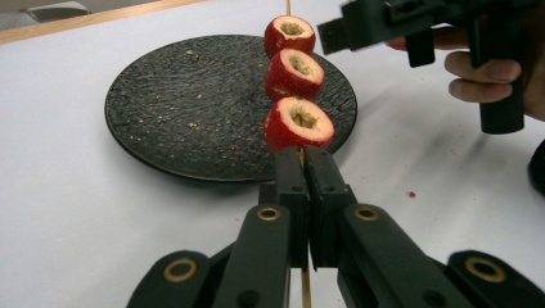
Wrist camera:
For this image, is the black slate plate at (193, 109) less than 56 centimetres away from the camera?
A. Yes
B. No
A. Yes
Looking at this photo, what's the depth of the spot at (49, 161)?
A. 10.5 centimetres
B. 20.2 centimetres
B. 20.2 centimetres
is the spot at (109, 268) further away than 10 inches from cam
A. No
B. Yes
A. No
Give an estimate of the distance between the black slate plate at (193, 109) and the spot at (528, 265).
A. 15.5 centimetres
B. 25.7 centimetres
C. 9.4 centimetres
B. 25.7 centimetres
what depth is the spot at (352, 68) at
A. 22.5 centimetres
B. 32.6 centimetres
B. 32.6 centimetres
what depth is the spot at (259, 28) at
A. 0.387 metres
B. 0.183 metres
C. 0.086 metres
A. 0.387 metres
